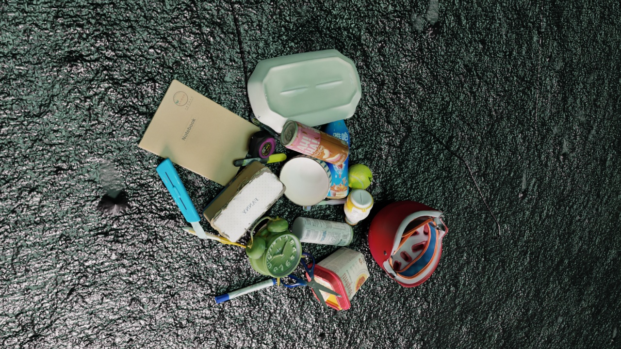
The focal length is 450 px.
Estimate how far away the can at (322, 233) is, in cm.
107.0
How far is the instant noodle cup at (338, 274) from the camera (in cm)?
109.8
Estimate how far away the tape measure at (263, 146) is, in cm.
94.6
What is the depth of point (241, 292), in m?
1.016
